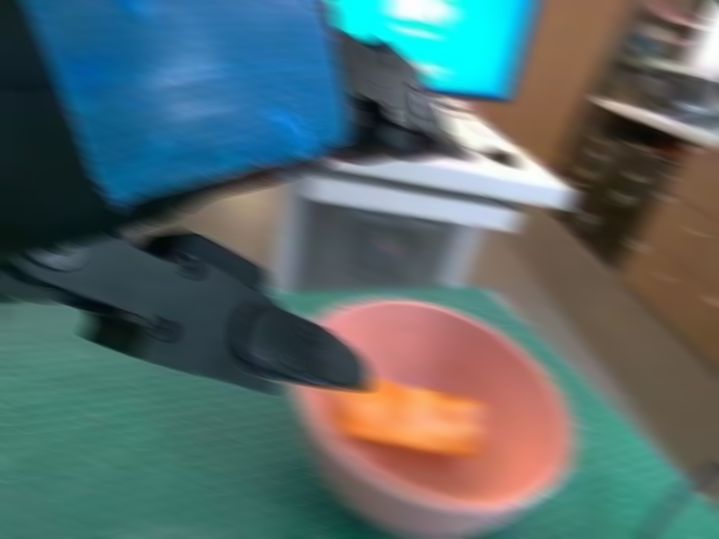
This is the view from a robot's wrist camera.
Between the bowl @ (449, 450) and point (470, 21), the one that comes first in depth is the bowl @ (449, 450).
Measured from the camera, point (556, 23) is 2.56 metres away.
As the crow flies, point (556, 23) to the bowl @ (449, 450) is 2.96 metres.
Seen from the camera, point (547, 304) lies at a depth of 2.11 metres.
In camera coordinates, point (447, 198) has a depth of 1.06 metres.
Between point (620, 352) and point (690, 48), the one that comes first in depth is point (620, 352).
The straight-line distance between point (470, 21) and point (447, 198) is 0.41 metres.
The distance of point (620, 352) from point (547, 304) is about 0.37 metres.
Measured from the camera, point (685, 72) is 2.58 metres away.
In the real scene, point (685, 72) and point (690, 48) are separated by 0.15 metres, point to point.
